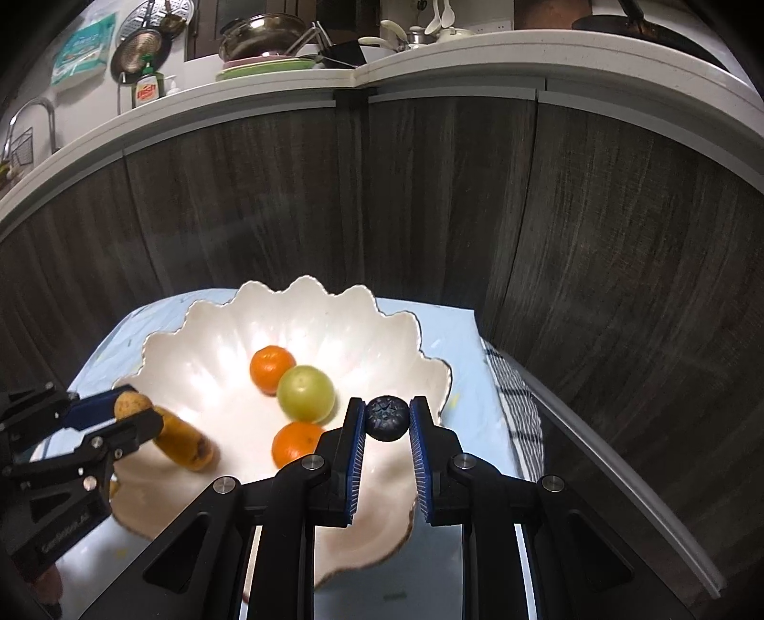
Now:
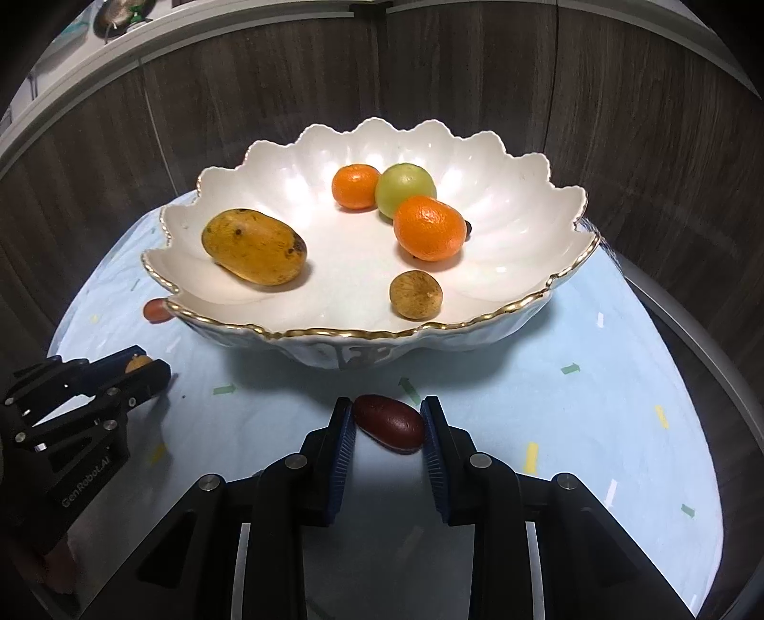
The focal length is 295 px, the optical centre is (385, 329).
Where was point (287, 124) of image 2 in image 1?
[264, 227]
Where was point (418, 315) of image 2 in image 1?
hidden
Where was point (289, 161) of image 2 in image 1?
[224, 323]
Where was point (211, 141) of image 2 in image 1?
[190, 241]
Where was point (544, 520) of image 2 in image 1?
on the gripper
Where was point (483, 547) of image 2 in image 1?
on the gripper
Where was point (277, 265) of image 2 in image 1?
[186, 465]
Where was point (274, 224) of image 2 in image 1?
[181, 436]
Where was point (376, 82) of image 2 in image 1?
[359, 179]
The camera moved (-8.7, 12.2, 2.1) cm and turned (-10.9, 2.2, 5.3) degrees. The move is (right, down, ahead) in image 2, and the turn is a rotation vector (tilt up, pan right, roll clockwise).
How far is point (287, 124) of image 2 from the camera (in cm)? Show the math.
Same point in image 1: (264, 227)
Lens distortion: too large to triangulate
Estimated depth ~ 42.8 cm
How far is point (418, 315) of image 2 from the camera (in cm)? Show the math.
Same point in image 1: hidden, so can't triangulate
Estimated depth ~ 15.1 cm
